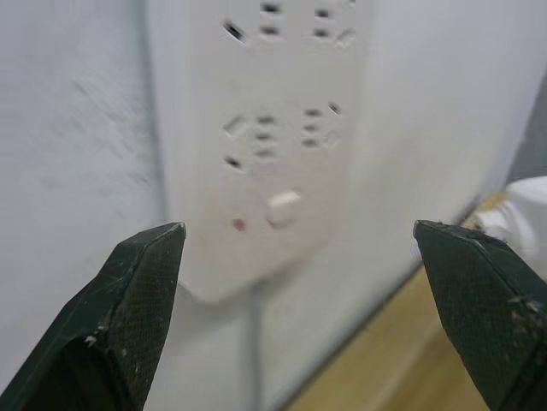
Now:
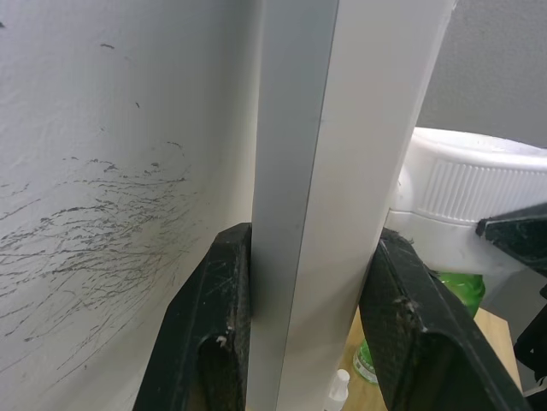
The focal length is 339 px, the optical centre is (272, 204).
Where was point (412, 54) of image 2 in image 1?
out of view
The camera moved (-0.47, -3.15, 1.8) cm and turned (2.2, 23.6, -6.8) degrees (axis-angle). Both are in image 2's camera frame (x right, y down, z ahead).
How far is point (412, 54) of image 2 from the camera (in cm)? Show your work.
Match in image 1: out of view, so can't triangulate
Estimated depth ≈ 5.6 cm
